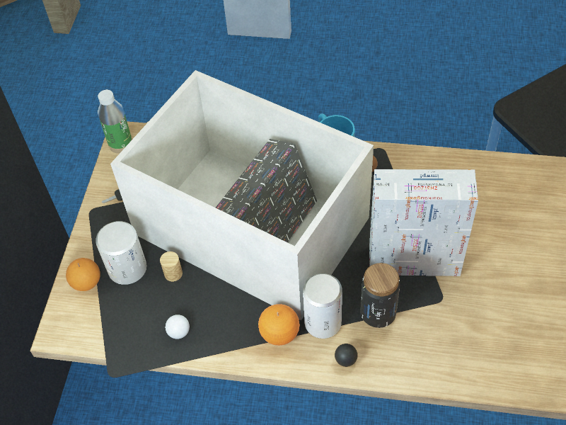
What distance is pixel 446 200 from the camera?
137.3cm

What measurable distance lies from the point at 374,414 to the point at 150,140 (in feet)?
3.623

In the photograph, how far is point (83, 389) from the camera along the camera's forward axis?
2.344 m

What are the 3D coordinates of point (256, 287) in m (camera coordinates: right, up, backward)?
(-0.048, -0.135, -1.523)

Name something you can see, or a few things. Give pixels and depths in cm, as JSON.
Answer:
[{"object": "ball", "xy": [346, 355], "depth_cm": 143.9}]

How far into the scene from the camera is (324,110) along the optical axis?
290.7 centimetres

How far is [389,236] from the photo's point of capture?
4.803 feet

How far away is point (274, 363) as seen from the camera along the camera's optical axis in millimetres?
1478

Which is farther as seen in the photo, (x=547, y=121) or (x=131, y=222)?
(x=547, y=121)

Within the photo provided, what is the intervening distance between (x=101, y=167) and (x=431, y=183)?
2.369ft

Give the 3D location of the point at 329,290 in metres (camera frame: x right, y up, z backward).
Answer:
(0.078, -0.131, -1.416)

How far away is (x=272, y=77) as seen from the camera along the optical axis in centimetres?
301.0

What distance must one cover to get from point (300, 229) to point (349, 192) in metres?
0.206

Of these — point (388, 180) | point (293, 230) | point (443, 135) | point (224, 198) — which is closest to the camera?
point (388, 180)

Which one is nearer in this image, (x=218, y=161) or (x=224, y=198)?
(x=224, y=198)

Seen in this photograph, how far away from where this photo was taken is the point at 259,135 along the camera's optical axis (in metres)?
1.621

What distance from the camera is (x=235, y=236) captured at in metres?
1.419

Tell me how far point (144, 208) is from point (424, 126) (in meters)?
1.526
